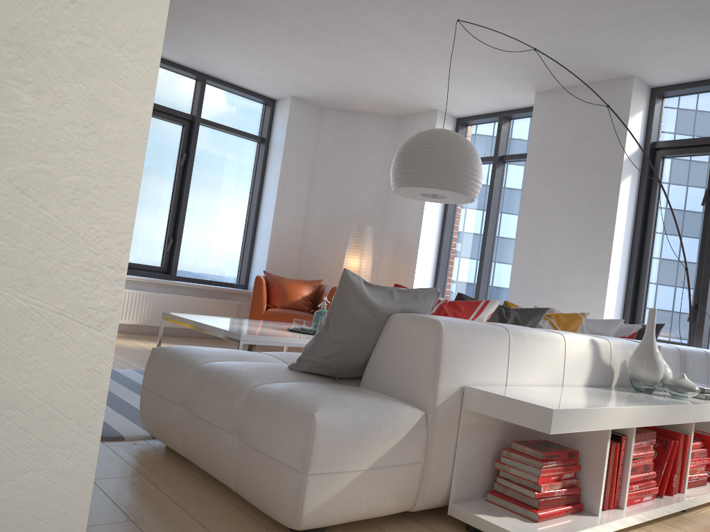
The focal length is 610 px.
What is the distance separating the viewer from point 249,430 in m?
2.02

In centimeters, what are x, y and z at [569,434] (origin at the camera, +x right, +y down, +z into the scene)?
(84, 66, 240)

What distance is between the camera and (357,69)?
622cm

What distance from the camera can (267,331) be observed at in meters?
3.90

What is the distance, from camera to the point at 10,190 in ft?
0.93

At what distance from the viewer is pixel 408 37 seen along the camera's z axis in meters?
5.28

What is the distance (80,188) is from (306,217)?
740 centimetres

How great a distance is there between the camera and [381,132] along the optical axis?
765 centimetres

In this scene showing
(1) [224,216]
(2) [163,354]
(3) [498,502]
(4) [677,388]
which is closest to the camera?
(3) [498,502]

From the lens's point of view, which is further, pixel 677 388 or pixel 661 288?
pixel 661 288

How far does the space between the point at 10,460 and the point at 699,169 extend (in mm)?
6015

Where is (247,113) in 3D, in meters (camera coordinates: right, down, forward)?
(-1.32, -1.89, 7.58)

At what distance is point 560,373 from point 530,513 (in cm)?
69

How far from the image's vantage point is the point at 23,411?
0.96 feet

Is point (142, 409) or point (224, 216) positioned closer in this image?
point (142, 409)

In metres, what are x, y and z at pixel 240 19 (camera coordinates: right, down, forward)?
(-1.01, -2.17, 5.42)

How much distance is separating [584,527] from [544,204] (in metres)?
4.19

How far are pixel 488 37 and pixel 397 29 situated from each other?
0.75 metres

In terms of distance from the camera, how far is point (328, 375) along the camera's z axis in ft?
8.00

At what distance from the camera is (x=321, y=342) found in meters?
2.36

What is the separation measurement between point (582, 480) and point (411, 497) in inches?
28.5

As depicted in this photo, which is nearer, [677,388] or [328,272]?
[677,388]

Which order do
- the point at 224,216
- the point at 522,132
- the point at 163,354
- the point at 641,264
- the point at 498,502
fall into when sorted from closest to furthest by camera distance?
the point at 498,502, the point at 163,354, the point at 641,264, the point at 522,132, the point at 224,216
